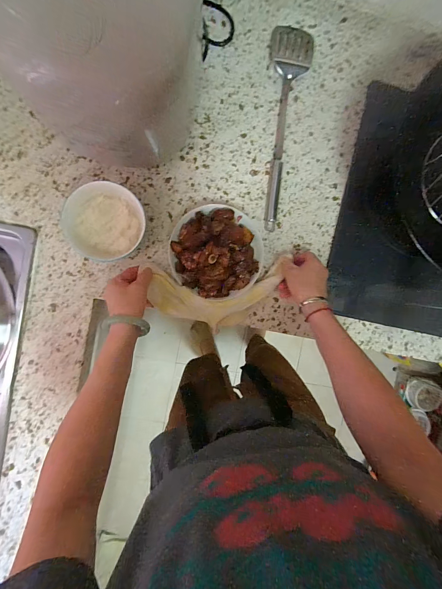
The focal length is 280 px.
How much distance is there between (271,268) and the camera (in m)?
0.529

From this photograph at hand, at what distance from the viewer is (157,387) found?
1.293 m

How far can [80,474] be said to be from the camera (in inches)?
12.68

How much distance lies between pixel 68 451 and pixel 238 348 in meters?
1.114

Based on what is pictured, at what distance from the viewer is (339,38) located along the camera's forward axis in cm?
51.6

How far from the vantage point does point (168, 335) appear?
4.348 ft

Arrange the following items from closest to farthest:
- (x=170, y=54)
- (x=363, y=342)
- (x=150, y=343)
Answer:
(x=170, y=54) < (x=363, y=342) < (x=150, y=343)

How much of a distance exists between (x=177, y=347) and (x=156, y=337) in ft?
0.366

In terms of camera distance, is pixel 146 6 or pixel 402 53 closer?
pixel 146 6

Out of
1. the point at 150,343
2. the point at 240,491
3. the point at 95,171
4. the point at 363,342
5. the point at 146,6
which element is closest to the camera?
the point at 240,491

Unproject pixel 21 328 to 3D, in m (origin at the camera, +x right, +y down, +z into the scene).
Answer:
(-0.351, 0.061, 0.487)

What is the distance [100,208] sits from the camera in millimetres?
452

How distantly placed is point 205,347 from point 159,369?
24.3 cm

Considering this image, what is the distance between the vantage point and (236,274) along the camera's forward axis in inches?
18.72

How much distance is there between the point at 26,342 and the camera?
492 mm

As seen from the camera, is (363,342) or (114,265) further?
(363,342)

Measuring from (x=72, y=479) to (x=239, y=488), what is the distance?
0.199 m

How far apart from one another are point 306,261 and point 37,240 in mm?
469

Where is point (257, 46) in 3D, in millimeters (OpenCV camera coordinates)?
(66, -448, 499)

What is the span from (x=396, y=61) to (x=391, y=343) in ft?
1.809

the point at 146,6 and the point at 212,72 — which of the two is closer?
the point at 146,6

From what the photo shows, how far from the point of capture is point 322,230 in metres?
0.538

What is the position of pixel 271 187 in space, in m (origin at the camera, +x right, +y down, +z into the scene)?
(0.093, -0.199, 0.514)
